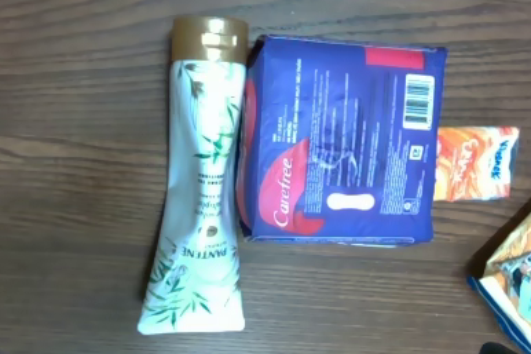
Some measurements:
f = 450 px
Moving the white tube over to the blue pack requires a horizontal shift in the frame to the right.
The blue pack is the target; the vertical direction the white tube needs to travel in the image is up.
